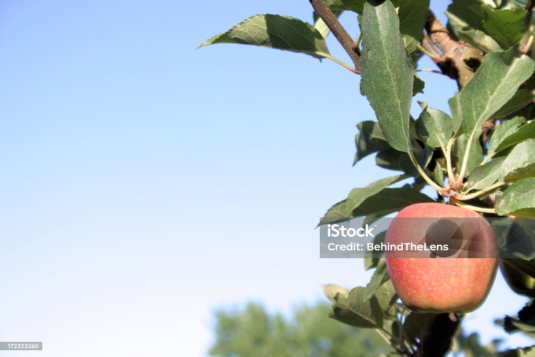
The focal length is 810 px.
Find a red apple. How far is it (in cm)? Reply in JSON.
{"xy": [444, 266], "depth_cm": 51.6}
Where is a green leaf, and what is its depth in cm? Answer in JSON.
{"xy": [275, 35], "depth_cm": 54.7}
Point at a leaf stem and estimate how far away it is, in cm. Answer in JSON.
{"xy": [464, 162], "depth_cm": 53.0}
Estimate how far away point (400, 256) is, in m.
0.527
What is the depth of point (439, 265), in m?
0.516
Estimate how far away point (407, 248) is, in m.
0.525
